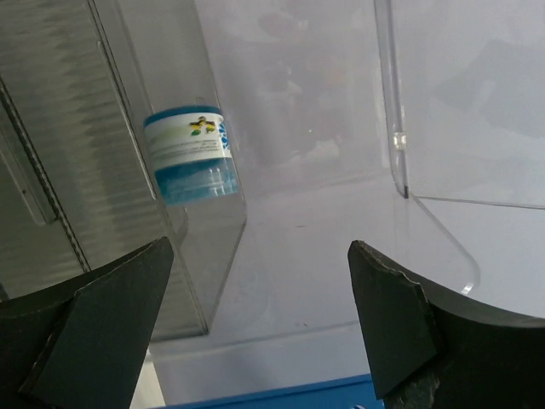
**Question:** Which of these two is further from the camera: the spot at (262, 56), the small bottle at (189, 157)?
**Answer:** spot at (262, 56)

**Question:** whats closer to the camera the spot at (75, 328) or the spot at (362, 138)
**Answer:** spot at (75, 328)

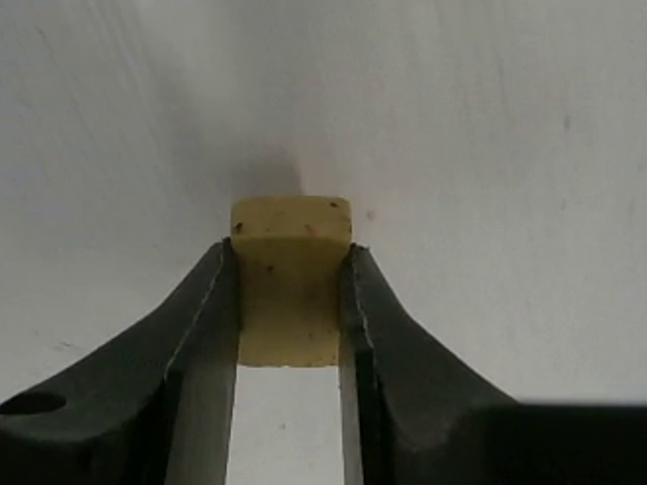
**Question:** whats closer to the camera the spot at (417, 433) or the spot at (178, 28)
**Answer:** spot at (417, 433)

